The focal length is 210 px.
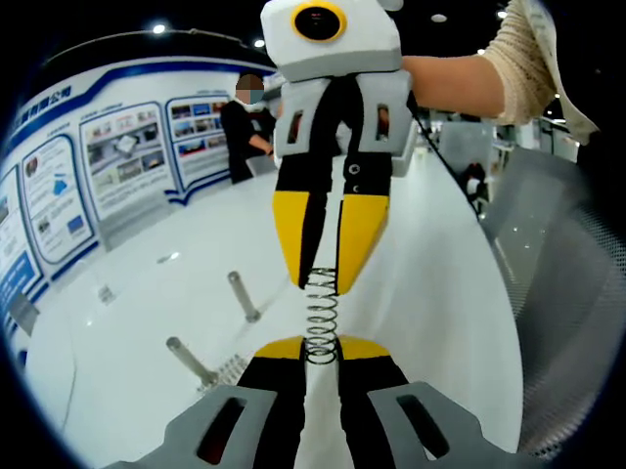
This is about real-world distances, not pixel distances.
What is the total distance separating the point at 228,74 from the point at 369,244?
3.115m

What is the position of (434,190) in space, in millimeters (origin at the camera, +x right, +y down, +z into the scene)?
(322, -136, 492)

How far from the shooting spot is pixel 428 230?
30.8 centimetres

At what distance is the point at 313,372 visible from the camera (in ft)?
0.456

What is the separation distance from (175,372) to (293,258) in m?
0.180

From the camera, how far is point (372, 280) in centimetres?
22.8

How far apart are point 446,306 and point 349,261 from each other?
0.149m

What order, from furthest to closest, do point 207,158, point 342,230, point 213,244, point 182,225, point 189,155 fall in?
point 207,158
point 189,155
point 182,225
point 213,244
point 342,230

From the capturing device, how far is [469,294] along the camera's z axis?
0.562 feet

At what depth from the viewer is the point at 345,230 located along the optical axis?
89 millimetres

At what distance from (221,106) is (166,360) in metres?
2.785

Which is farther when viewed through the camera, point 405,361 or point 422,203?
point 422,203

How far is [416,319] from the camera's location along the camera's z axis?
0.541 ft

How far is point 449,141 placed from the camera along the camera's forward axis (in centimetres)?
105.6

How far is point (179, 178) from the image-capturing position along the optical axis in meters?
1.771

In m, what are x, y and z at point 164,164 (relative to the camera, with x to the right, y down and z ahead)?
(-1.546, -0.762, 1.589)

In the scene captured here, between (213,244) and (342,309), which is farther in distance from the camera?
(213,244)
